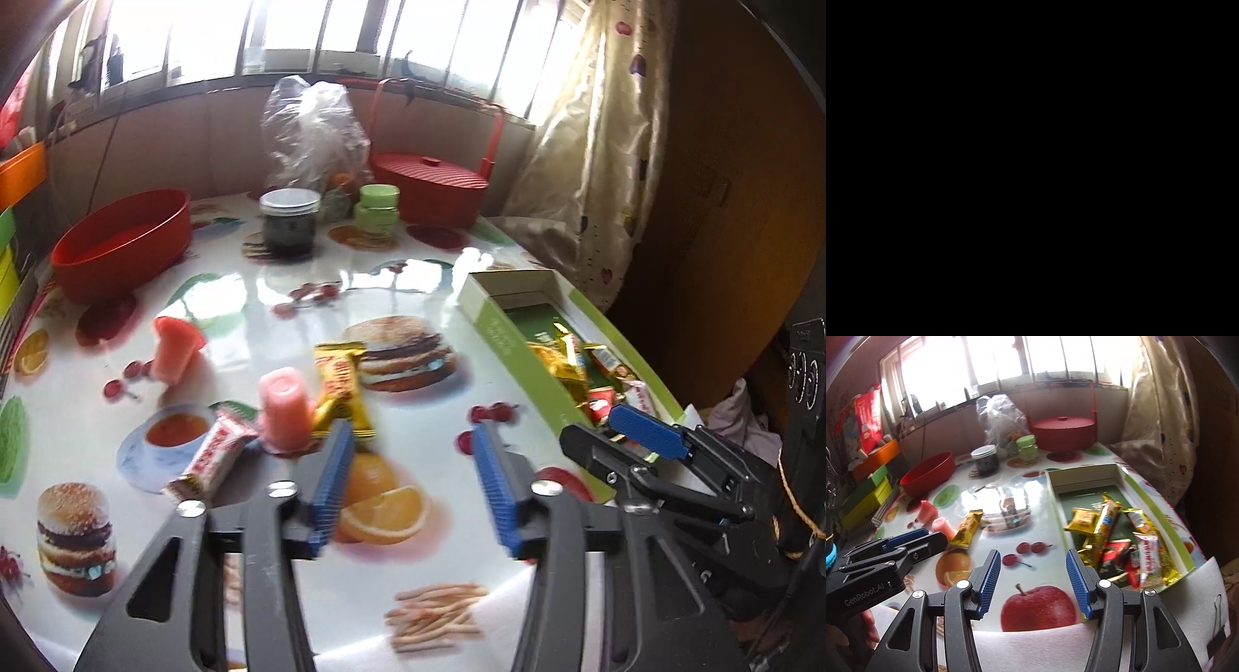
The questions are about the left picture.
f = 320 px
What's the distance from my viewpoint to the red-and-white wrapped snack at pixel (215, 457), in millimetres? 148 mm
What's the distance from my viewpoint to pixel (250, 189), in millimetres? 468 mm
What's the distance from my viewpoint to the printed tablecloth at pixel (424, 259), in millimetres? 384 mm
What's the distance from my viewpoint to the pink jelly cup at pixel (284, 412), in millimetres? 166 mm
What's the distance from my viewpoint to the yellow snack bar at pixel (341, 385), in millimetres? 205 mm
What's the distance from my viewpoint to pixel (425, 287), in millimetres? 339 mm
